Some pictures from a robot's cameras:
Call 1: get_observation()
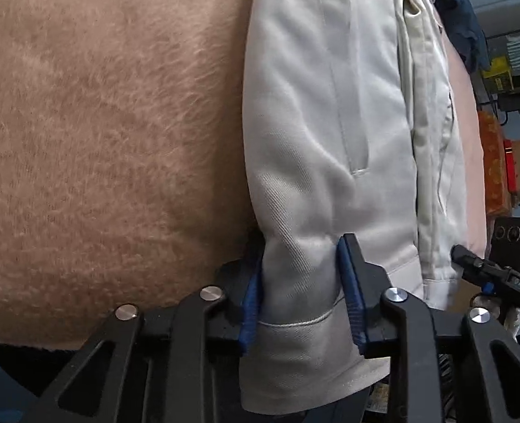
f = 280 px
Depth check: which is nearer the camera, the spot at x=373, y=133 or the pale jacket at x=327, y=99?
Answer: It looks like the pale jacket at x=327, y=99 is nearer.
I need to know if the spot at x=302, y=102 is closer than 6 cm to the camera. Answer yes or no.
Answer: No
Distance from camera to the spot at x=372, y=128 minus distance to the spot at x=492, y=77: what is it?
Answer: Around -156 cm, I think.
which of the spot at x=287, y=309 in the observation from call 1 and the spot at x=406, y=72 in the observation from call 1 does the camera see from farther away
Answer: Probably the spot at x=406, y=72 in the observation from call 1.
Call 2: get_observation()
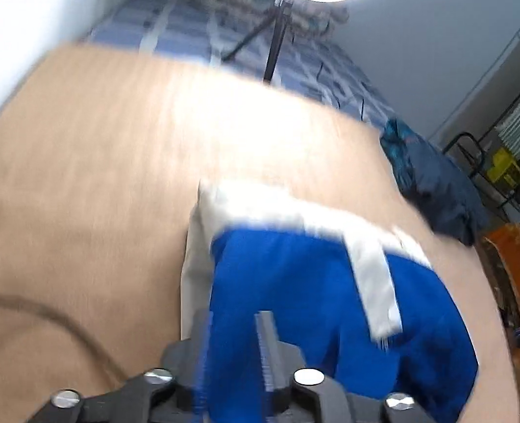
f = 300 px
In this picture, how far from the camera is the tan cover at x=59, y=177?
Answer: I'd say 25 cm.
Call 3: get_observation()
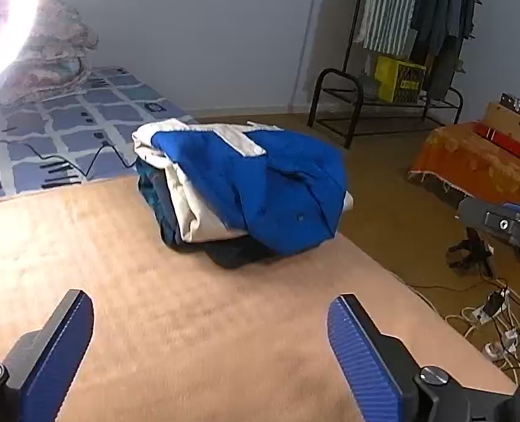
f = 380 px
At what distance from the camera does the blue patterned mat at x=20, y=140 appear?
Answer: I'd say 82 cm.
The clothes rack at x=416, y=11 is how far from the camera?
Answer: 223 cm or so.
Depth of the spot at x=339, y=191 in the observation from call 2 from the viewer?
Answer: Depth: 46 cm.
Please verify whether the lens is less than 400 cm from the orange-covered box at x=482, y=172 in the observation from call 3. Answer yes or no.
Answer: Yes
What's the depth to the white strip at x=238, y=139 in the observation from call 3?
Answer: Depth: 70 cm.
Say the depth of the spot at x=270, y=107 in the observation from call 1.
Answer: 11 cm.
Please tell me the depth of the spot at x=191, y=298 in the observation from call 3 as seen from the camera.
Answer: 50 cm from the camera.
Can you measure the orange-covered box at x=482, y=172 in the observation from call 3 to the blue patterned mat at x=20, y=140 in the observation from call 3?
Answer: Approximately 187 cm.
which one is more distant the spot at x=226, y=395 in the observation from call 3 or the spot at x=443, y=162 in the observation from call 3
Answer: The spot at x=443, y=162 in the observation from call 3 is farther.
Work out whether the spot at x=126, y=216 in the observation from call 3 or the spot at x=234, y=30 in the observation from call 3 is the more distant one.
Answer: The farther one is the spot at x=234, y=30 in the observation from call 3.
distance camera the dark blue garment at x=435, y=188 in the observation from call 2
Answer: Estimated at 53 cm.
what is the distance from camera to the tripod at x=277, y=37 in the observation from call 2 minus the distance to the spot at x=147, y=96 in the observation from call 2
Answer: 16 cm farther.
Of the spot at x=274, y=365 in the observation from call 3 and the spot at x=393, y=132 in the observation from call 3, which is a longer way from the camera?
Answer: The spot at x=393, y=132 in the observation from call 3, it's more distant.
